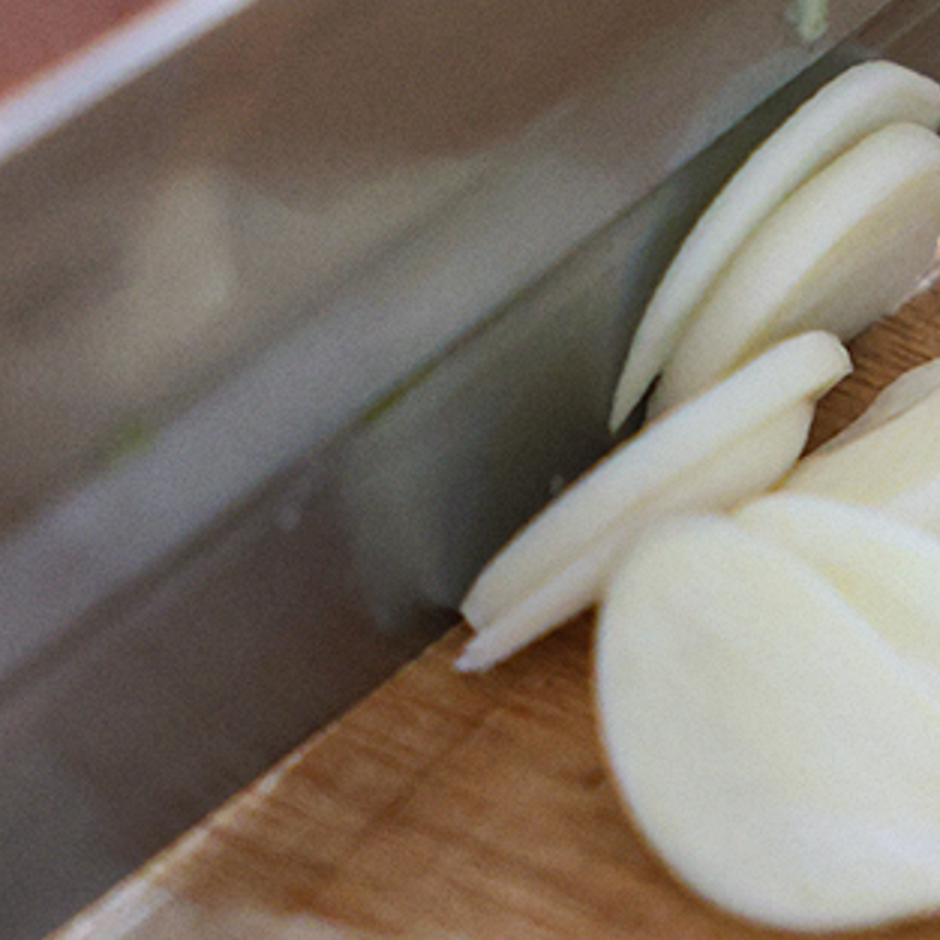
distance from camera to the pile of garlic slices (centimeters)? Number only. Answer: 16
